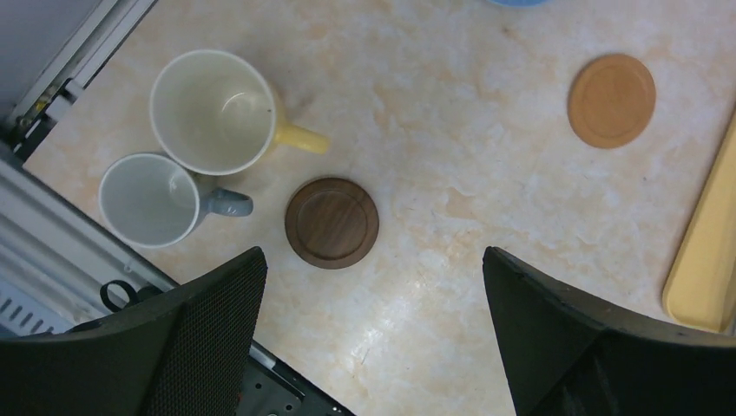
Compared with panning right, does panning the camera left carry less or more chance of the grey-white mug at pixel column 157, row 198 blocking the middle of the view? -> more
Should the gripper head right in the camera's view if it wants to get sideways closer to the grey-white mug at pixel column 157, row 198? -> no
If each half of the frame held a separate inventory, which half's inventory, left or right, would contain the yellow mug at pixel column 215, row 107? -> left
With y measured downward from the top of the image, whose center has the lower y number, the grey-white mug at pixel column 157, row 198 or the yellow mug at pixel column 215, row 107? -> the yellow mug
